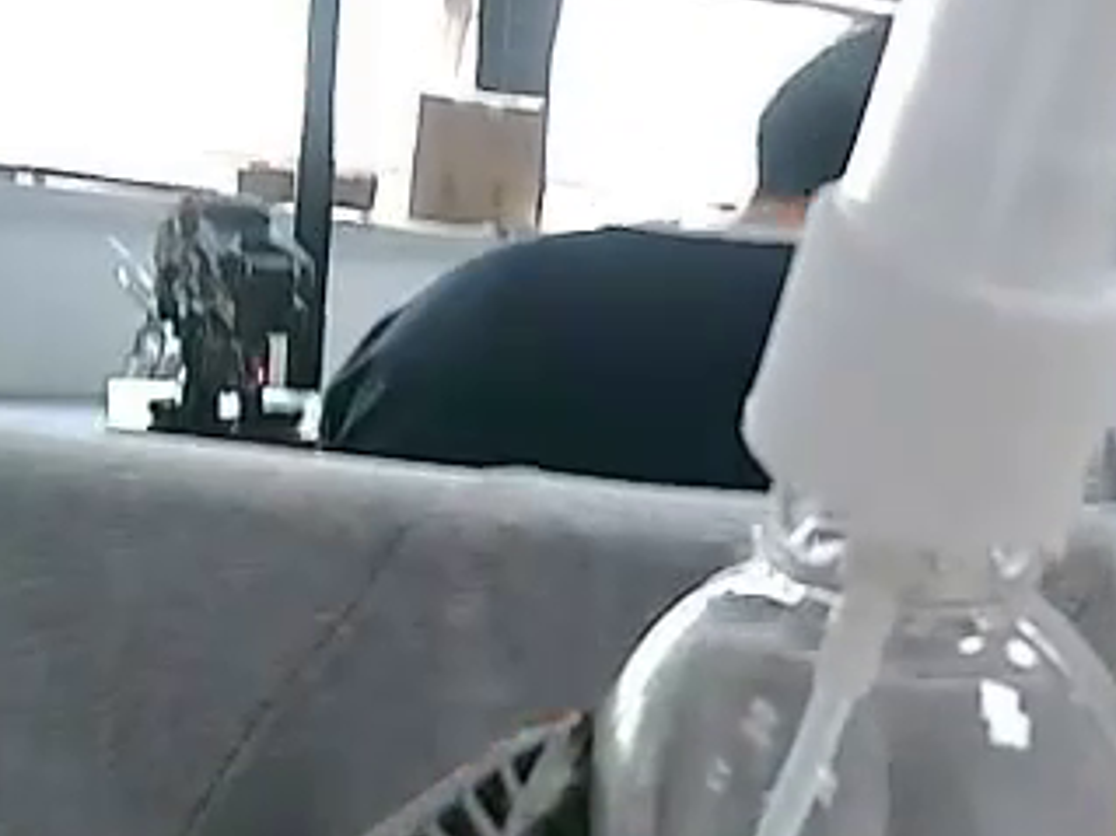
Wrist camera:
1. Judging by the image, how wide do you think the cardboard box located at x=477, y=148 is?
That'd be about 8.4 in.
2. Tell me the distance from the viewpoint to the cardboard box located at x=477, y=148.
It's 104.6 in away.
3. Distance of the grey padded backrest located at x=106, y=680 from the lens?
About 17.6 in.
